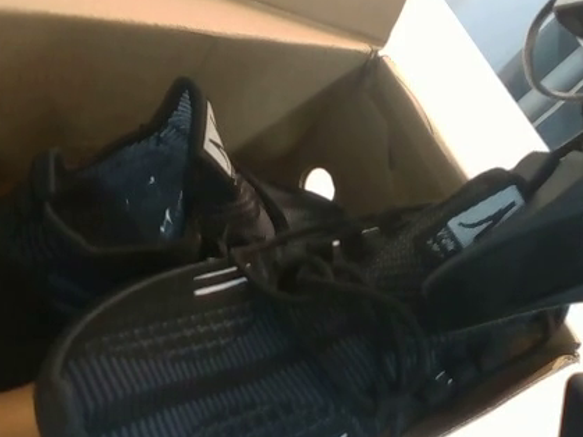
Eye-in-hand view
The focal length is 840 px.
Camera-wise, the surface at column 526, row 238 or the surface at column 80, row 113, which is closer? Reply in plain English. The surface at column 526, row 238 is in front.
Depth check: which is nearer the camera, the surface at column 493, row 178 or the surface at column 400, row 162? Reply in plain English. The surface at column 493, row 178 is nearer the lens.
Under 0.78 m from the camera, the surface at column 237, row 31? Yes.
